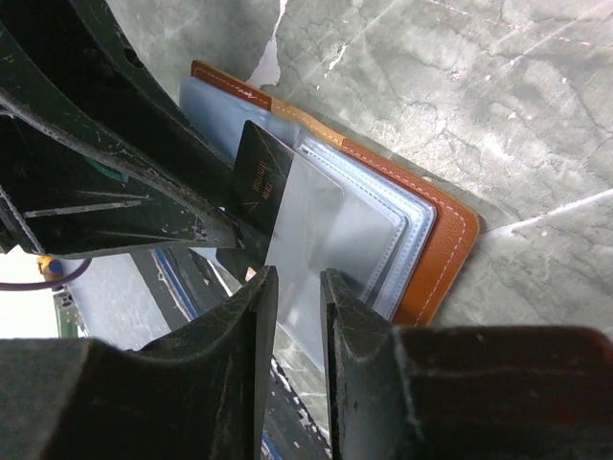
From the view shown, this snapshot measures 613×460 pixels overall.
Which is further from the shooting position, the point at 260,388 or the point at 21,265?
the point at 21,265

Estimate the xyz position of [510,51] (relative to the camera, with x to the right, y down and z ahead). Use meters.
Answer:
(0.052, -0.047, 0.099)

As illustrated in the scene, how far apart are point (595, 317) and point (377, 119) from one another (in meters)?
0.088

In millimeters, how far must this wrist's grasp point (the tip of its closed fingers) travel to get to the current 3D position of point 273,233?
27

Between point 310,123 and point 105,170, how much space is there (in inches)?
3.14

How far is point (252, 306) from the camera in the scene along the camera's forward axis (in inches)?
4.13

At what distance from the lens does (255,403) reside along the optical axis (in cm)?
10.5

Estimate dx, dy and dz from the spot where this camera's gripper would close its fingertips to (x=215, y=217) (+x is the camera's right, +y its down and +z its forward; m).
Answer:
(-0.037, -0.021, 0.004)

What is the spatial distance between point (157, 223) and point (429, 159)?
110 millimetres

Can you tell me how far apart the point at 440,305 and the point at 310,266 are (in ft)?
0.180

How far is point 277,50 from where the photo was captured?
159 millimetres

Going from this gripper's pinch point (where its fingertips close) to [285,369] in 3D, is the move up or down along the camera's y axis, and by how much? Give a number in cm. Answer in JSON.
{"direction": "down", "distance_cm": 6.5}

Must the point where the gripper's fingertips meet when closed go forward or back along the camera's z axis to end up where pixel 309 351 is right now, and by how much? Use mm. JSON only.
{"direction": "forward", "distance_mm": 31}

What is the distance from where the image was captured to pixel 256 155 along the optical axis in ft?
0.522

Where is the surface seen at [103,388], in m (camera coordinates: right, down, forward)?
(-0.021, 0.016, 0.037)

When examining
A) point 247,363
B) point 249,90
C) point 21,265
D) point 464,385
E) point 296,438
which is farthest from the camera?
point 21,265

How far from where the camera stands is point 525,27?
9.5 centimetres

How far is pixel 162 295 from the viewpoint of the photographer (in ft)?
1.040

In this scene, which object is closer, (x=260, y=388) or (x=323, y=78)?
(x=260, y=388)

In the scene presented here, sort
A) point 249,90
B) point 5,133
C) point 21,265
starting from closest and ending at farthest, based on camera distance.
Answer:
point 5,133
point 249,90
point 21,265

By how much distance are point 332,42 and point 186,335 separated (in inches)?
4.46

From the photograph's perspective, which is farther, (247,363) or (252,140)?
(252,140)

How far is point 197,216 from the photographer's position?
0.152 meters

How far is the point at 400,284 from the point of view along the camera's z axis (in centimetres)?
13.0

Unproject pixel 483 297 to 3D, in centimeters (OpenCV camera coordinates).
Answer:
(5.5, 2.3, 12.1)

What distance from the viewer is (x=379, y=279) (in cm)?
13.5

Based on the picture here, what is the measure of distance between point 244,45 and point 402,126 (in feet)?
0.304
